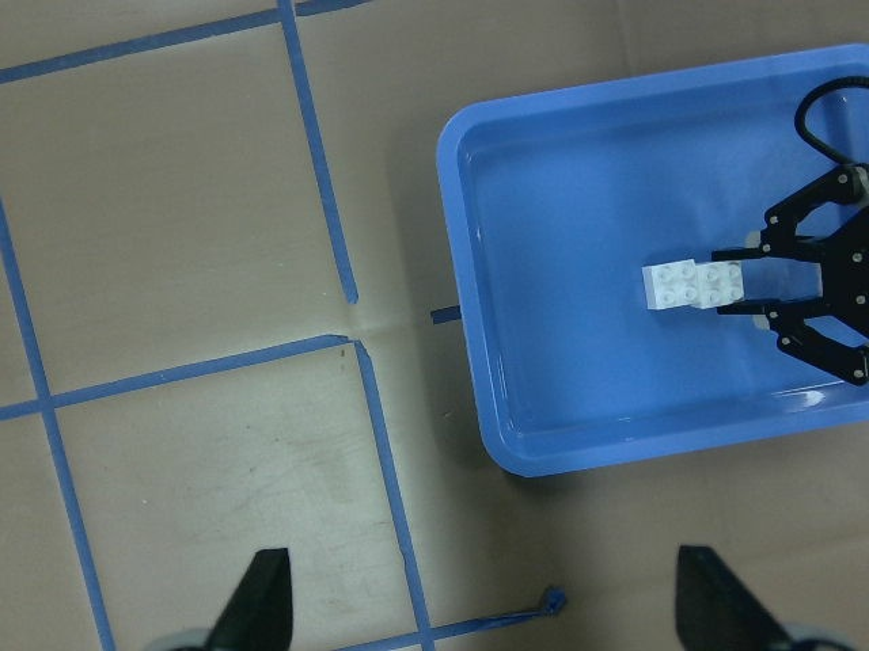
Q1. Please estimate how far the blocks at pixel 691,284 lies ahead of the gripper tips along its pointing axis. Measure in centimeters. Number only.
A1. 30.1

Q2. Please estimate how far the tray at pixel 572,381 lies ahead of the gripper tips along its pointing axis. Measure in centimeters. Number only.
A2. 31.6

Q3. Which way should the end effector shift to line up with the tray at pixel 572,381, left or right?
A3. right

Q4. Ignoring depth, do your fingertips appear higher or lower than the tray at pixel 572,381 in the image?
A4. lower

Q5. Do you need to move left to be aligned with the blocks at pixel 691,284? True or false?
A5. false

